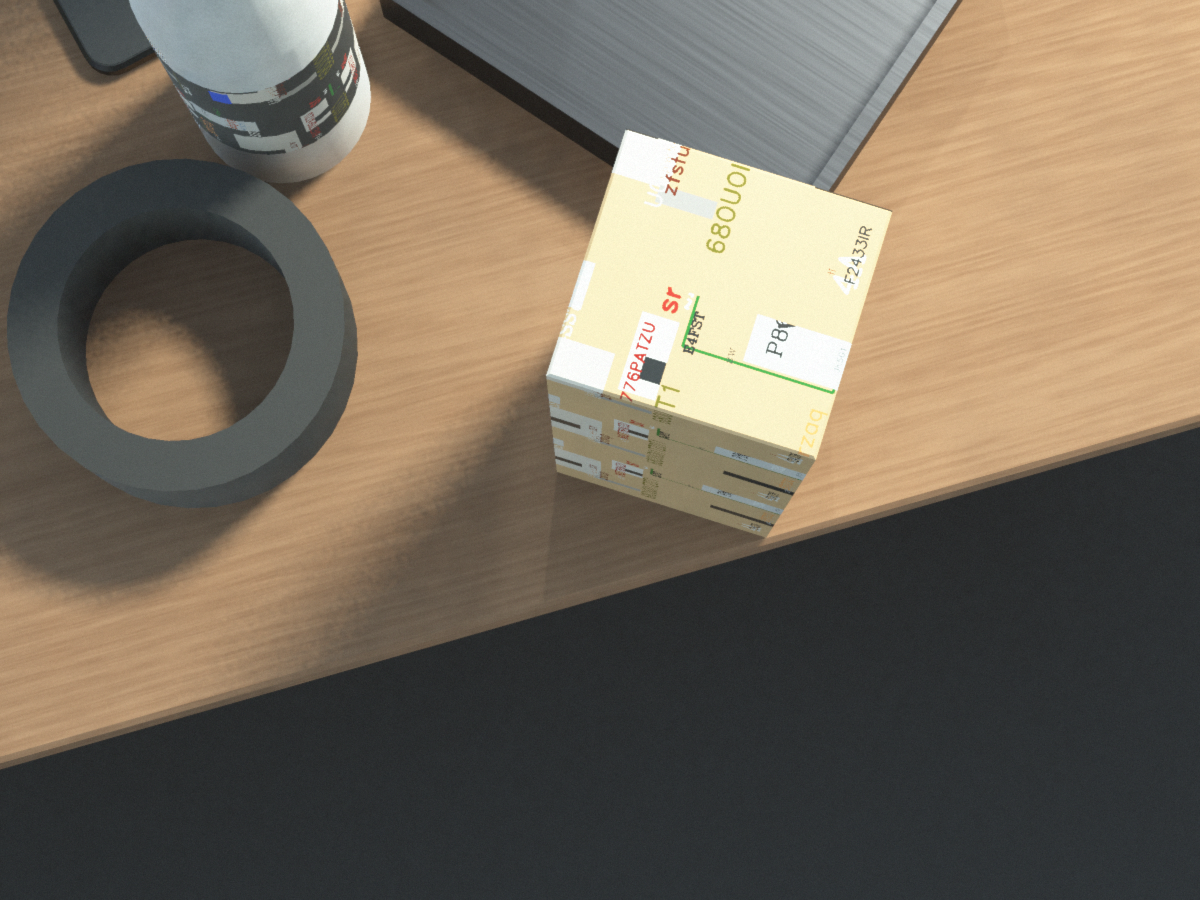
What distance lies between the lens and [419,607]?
0.88 m

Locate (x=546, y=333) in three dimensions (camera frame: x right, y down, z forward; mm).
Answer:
(-18, -40, 894)

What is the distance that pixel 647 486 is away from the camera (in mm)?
849

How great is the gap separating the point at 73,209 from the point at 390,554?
0.505 ft

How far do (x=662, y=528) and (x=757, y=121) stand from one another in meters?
0.14

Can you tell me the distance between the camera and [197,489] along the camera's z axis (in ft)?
2.75

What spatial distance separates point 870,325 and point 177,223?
23.5 centimetres

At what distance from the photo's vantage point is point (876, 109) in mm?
873

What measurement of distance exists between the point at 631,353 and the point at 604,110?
9.08 inches

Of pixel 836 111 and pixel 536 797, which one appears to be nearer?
pixel 836 111

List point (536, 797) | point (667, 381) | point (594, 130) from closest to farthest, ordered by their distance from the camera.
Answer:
1. point (667, 381)
2. point (594, 130)
3. point (536, 797)

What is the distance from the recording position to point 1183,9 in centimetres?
91.0

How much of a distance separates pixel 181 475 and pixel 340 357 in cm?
6.3

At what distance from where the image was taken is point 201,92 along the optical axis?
0.80m

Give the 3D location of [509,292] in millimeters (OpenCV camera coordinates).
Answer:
(-31, -54, 896)

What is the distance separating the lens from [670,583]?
1715 mm

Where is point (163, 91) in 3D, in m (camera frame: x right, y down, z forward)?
(-0.150, -0.123, 0.905)

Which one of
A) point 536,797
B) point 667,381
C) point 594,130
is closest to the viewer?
point 667,381

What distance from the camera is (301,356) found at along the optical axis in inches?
33.23

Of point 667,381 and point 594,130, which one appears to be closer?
point 667,381

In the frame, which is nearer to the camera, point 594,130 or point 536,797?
point 594,130

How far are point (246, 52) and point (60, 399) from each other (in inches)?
5.81

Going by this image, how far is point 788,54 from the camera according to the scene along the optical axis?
90.4cm
